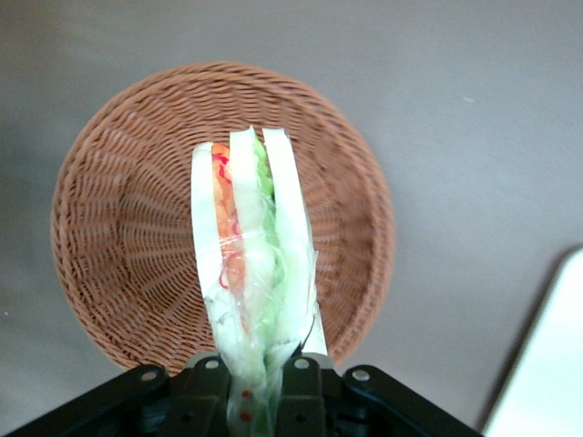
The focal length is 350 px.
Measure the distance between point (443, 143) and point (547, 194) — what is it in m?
0.11

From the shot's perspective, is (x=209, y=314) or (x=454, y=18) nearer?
(x=209, y=314)

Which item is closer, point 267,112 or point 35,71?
point 267,112

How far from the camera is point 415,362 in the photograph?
1.176 feet

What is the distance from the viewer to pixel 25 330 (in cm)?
37.7

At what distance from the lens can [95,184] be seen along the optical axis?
31.3cm

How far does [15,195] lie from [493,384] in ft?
1.72

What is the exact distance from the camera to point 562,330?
0.34 metres

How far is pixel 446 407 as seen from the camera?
36.3cm

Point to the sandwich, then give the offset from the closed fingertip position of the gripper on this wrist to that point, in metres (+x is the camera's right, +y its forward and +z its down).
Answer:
(251,254), offset (-0.004, -0.030, -0.041)

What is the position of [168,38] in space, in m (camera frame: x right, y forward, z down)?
(-0.118, 0.328, -0.173)

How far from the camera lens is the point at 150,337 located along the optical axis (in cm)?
33.9

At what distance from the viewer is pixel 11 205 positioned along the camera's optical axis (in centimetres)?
35.9

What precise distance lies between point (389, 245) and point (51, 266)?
341 millimetres

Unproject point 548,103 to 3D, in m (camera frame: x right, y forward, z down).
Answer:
(0.230, 0.317, -0.109)

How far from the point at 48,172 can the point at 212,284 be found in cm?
31.7

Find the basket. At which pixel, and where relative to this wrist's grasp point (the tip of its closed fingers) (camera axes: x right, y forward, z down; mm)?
[119, 238], offset (-158, 181, -38)

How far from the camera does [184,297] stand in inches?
13.66

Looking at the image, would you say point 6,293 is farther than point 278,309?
Yes
